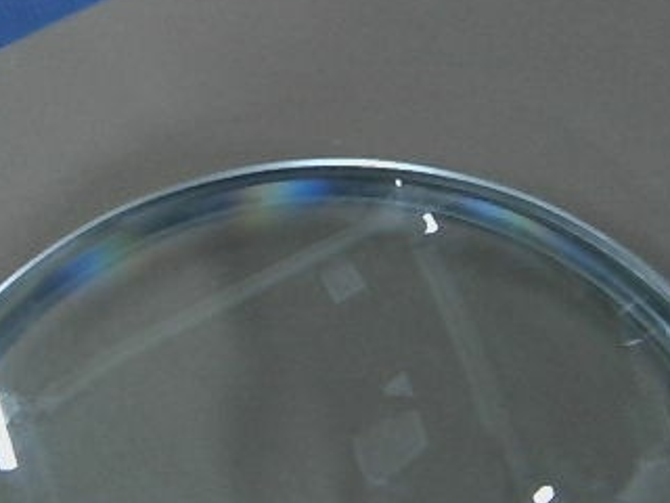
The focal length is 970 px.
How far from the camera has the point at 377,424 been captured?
18.4cm

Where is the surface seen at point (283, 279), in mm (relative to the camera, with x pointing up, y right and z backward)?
(-5, -10, -182)

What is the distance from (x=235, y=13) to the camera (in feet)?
0.582

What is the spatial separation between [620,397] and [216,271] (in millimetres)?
77

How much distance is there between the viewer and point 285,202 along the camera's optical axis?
0.589ft

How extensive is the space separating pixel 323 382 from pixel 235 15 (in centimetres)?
7.0

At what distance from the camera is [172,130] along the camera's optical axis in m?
0.179

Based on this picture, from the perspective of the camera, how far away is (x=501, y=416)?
0.604ft

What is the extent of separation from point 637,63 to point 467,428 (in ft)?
0.243

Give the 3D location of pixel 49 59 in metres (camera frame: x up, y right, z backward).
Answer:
(0.036, -0.054, -0.177)

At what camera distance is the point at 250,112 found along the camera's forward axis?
0.179 m

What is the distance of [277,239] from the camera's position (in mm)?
181

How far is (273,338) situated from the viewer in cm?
18.3

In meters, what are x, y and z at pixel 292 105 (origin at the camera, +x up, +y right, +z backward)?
(0.027, -0.008, -0.179)

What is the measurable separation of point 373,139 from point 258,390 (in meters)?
0.052

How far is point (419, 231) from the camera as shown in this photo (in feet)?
0.592

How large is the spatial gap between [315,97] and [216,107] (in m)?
0.018
